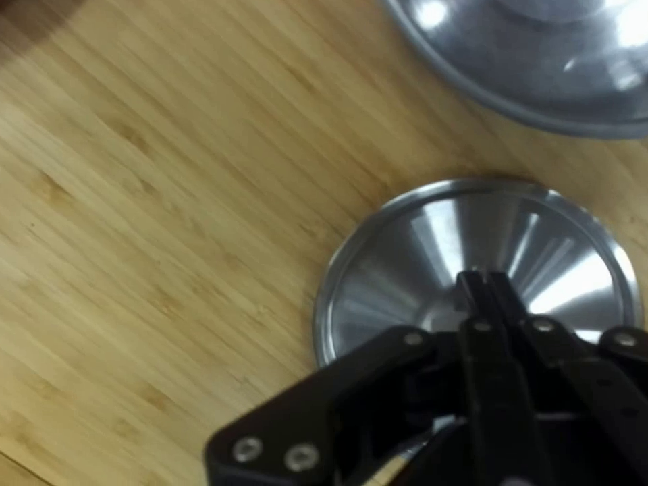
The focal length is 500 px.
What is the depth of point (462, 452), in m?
0.086
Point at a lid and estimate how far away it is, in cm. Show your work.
Pixel: (379, 271)
Opposite edges: (323, 278), (623, 251)
Span in pixels = √((623 − 323)² + (278 − 251)²) = 301 px
True span ≈ 10.6 cm
Distance from the camera = focal length × true span ÷ span in pixels = 500 × 10.6 ÷ 301 = 17.6 cm
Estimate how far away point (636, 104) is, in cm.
13.6
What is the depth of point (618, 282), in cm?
17.5
